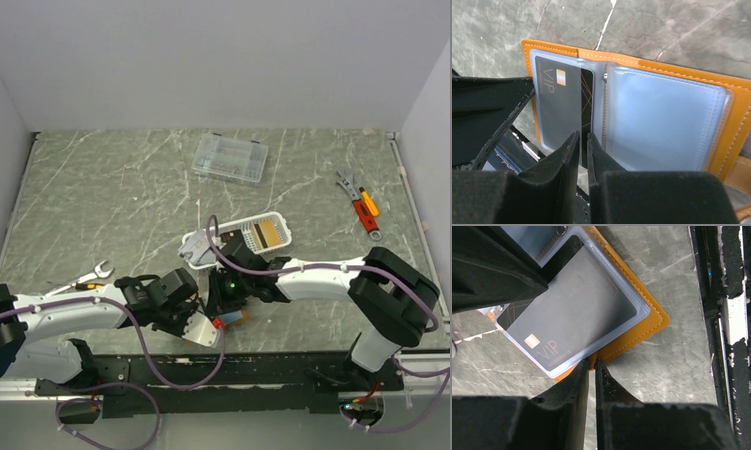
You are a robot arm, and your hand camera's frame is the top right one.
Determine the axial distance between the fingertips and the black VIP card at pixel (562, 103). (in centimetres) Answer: 2.3 cm from the fingertips.
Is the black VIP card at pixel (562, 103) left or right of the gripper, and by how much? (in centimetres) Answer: I'd say 1.6 cm to the left.
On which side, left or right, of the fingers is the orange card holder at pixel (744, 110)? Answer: The orange card holder at pixel (744, 110)? right.
